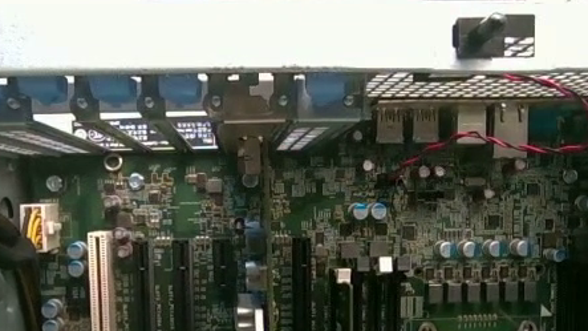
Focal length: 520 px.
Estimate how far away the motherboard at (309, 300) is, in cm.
28.0
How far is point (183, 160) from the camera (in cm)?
27.2
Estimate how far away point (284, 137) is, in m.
0.209
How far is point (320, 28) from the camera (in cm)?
12.0
